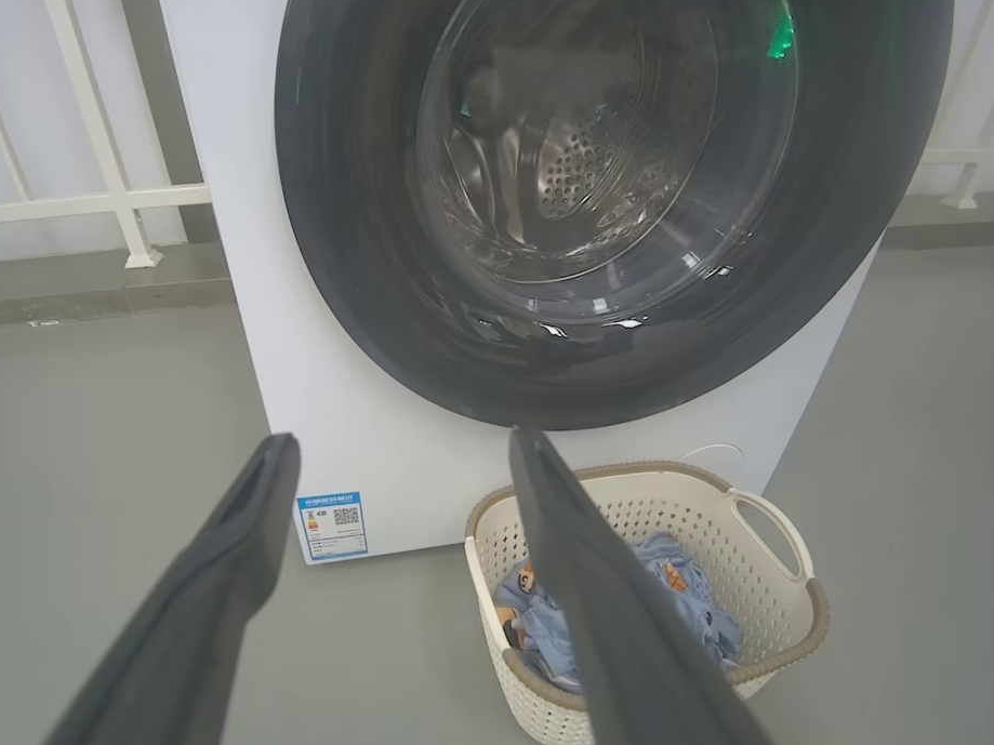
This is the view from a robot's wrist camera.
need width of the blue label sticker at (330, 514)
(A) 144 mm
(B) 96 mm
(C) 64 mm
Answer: (C)
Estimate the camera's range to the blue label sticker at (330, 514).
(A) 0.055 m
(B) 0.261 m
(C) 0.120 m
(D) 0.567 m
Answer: (D)
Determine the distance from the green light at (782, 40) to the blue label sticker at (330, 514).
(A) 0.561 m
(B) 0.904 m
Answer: (A)
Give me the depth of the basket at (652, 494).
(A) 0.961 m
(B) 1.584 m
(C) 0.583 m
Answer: (C)
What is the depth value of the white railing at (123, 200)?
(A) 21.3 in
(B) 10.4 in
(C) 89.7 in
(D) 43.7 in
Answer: (D)
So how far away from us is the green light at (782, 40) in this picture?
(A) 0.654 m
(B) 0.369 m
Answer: (B)
